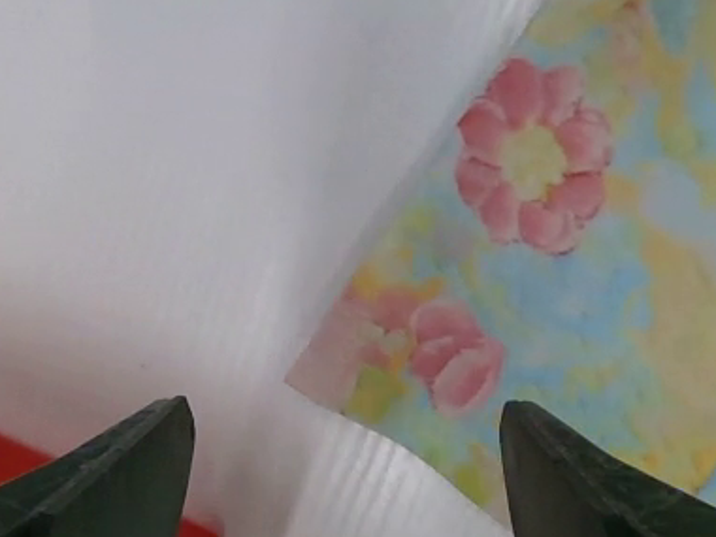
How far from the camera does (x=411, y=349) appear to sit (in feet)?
0.711

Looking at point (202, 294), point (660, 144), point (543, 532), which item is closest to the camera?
point (543, 532)

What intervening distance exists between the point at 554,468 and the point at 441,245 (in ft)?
0.373

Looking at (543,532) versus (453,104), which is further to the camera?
(453,104)

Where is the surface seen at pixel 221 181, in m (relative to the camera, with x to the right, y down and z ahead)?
(-0.040, -0.025, 0.220)

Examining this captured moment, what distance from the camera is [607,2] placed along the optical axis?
19.0 centimetres

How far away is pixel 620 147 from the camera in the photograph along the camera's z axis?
19.5 cm

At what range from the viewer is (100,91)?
0.223 m

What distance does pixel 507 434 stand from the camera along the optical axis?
137 millimetres

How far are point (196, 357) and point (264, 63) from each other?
9.1 cm

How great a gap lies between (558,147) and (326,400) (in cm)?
10.0

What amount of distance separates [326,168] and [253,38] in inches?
1.61

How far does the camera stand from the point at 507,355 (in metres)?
0.211

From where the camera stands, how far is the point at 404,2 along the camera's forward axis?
7.94 inches

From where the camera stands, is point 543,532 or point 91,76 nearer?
point 543,532

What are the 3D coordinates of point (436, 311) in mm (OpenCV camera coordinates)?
(23, 13, 213)

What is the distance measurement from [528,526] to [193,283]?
14.0cm

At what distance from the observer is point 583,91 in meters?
0.194

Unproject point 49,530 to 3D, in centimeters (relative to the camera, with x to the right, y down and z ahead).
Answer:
(-3.5, 3.0, 8.2)

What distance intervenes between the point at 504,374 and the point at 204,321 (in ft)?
0.304

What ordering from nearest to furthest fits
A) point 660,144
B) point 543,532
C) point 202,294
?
point 543,532 → point 660,144 → point 202,294

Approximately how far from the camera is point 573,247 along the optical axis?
0.662 ft

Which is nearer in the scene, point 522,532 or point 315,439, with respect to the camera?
point 522,532
